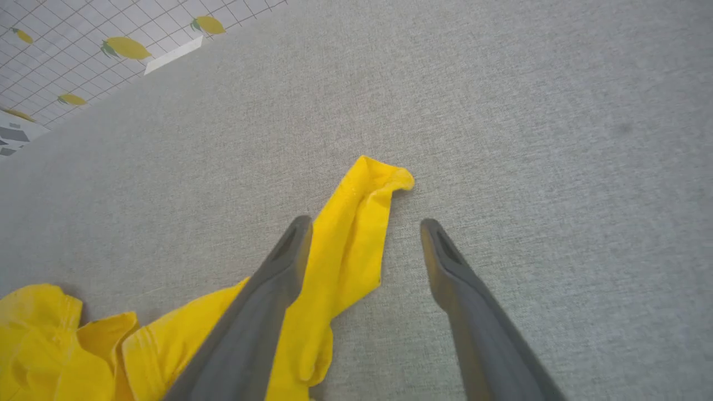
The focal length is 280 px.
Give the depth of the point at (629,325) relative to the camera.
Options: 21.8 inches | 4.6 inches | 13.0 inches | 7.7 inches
4.6 inches
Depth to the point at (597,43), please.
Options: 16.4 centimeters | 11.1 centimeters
16.4 centimeters
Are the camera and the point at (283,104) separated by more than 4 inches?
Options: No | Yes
Yes
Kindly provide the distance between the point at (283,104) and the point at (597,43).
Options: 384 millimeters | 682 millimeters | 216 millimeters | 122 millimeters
216 millimeters
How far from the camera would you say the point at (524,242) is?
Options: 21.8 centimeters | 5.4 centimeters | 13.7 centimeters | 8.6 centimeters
13.7 centimeters
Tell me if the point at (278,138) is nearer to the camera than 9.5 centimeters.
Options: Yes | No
No
